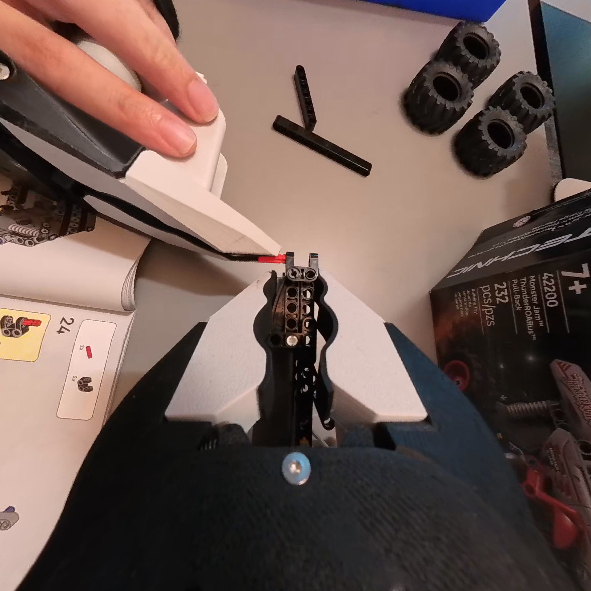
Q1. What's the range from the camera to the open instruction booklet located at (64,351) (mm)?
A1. The distance between the lens and the open instruction booklet located at (64,351) is 140 millimetres.

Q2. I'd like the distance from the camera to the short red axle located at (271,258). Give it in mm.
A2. The range from the camera to the short red axle located at (271,258) is 125 millimetres.

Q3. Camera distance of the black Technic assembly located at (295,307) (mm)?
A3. The black Technic assembly located at (295,307) appears at a camera distance of 127 millimetres.

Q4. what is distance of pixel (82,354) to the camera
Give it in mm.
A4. The estimated depth of pixel (82,354) from the camera is 142 millimetres.

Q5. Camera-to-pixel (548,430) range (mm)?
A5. Looking through the camera, pixel (548,430) is about 123 millimetres away.

